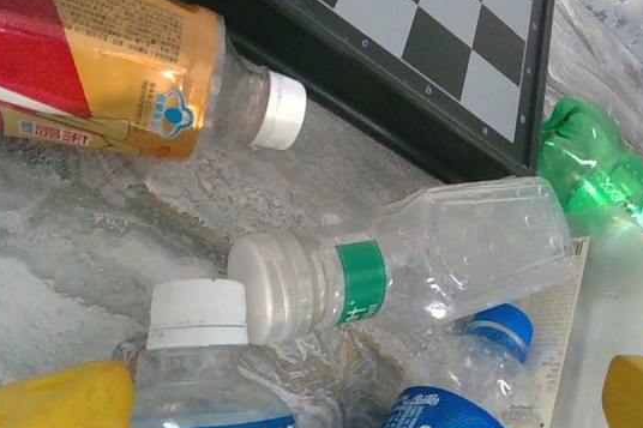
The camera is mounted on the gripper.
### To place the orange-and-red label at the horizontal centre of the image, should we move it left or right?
right

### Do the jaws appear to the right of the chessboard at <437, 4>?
no

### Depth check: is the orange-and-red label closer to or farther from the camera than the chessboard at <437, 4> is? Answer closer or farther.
closer

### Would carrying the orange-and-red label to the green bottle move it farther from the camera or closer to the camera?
farther

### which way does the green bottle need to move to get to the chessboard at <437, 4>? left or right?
left

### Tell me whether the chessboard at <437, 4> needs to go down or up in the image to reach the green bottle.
down

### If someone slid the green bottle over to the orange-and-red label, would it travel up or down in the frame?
up

